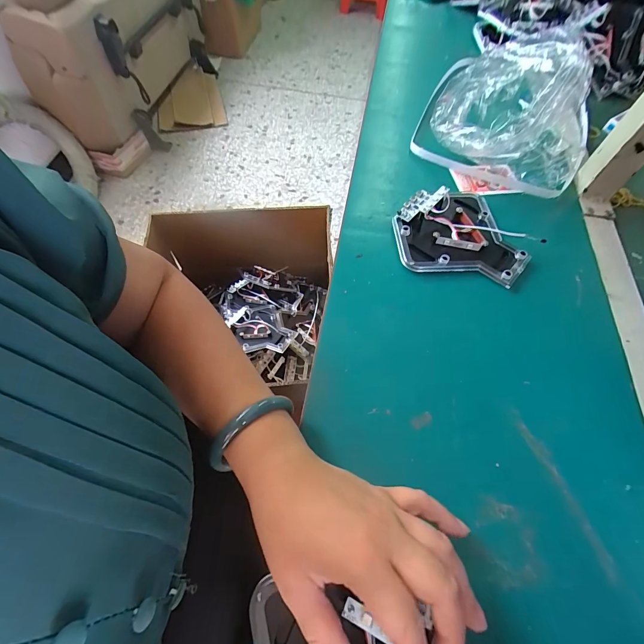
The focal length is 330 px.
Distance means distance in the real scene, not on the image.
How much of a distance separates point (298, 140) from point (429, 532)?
1920mm

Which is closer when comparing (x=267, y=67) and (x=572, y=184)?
(x=572, y=184)

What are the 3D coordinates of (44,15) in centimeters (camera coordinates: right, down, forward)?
(-90.3, -99.6, 108.2)

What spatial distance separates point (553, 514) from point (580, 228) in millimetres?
347

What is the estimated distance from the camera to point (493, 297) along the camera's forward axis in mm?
356

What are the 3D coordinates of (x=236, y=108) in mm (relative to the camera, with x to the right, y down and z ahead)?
(-472, -1181, 1840)

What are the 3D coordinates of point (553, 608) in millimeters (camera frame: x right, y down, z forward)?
(159, 196, 227)

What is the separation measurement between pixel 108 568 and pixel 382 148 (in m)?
0.529

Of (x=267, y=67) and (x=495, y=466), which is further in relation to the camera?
(x=267, y=67)

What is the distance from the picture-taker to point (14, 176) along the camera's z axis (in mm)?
161

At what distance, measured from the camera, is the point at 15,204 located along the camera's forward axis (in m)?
0.163

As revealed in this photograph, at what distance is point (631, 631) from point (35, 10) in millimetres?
1854

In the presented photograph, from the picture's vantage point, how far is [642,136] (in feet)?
1.244

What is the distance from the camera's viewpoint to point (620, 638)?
0.727ft

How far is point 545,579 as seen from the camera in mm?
236

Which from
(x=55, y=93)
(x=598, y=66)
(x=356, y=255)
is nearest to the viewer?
(x=356, y=255)

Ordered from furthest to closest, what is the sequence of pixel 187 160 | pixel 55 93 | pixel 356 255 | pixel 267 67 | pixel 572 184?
pixel 267 67, pixel 187 160, pixel 55 93, pixel 572 184, pixel 356 255

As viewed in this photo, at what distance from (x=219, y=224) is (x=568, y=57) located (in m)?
0.630

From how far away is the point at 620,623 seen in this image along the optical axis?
0.742 ft

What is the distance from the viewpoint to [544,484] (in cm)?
26.9

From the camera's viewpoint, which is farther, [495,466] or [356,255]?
[356,255]

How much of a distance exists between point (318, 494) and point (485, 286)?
27.8 cm

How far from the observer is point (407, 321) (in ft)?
1.118
